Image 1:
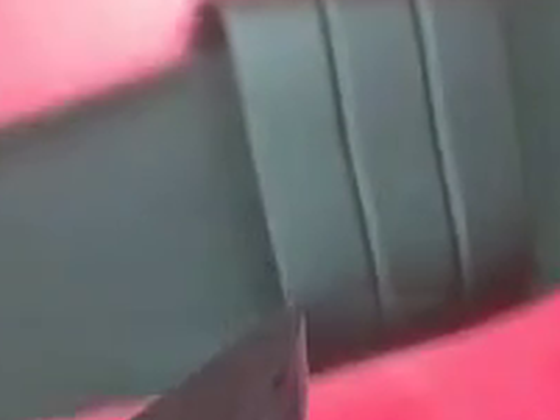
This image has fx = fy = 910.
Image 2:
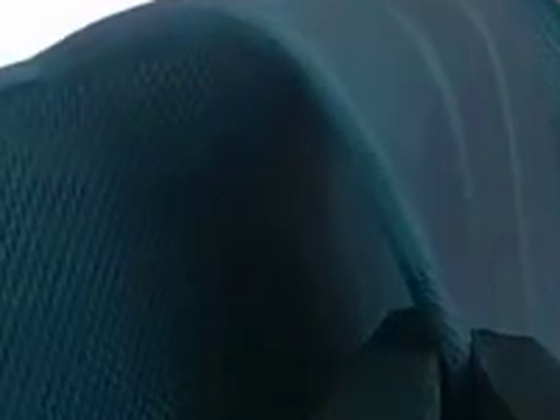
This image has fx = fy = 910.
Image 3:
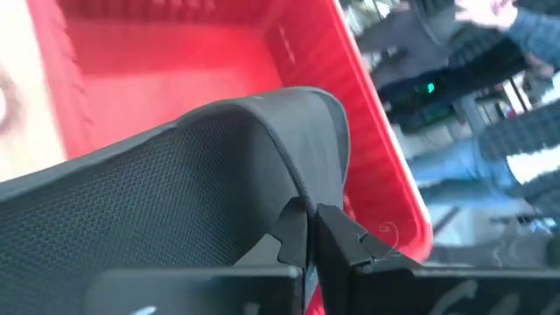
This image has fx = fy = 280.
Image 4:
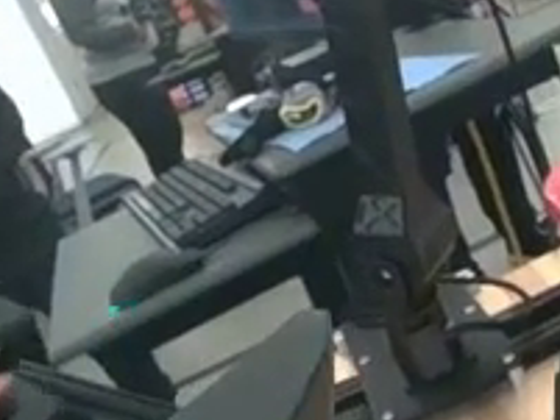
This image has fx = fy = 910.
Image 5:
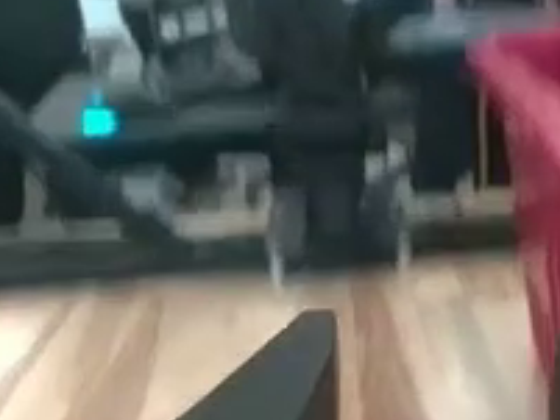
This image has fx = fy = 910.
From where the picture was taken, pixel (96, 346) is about 662 millimetres away.
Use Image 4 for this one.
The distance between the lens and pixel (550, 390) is 685 millimetres.
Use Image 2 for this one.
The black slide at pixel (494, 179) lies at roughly 139 millimetres from the camera.
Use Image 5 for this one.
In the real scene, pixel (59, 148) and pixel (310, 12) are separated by 300 millimetres, point to point.
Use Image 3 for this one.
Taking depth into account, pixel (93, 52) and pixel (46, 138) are 159 millimetres apart.
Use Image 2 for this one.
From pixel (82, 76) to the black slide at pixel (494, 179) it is 64 millimetres.
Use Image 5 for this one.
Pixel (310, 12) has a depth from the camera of 556 millimetres.
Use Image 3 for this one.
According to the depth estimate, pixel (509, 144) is 1147 millimetres from the camera.
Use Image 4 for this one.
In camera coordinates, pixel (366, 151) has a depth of 671 millimetres.
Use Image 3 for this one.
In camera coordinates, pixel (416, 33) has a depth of 1519 millimetres.
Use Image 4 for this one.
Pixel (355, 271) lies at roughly 715 millimetres from the camera.
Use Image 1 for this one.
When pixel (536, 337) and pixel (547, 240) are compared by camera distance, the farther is pixel (536, 337).
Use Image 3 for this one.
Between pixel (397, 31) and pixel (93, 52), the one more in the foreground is pixel (93, 52).
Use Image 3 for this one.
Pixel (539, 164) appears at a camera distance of 1153 millimetres.
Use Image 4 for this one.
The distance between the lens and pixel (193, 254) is 1136 millimetres.
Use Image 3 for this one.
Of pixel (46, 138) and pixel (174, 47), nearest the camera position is pixel (46, 138).
